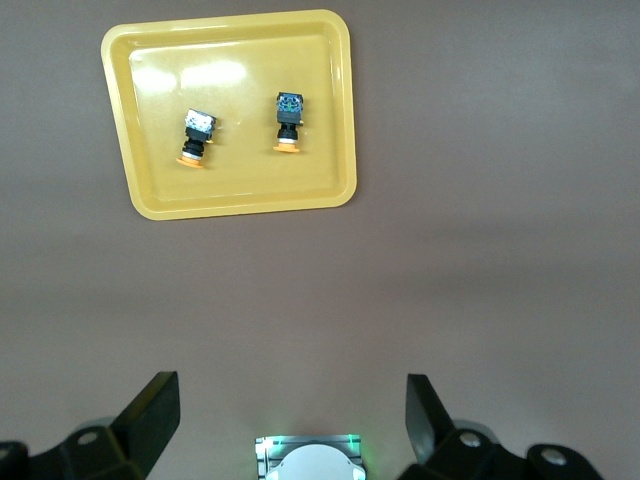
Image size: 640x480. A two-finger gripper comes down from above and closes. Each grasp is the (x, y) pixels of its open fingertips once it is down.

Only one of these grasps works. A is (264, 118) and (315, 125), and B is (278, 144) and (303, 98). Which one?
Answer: A

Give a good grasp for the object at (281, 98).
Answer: [[271, 121], [309, 124]]

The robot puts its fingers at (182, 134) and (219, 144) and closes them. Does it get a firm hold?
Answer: Yes

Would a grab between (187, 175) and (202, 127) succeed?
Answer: No

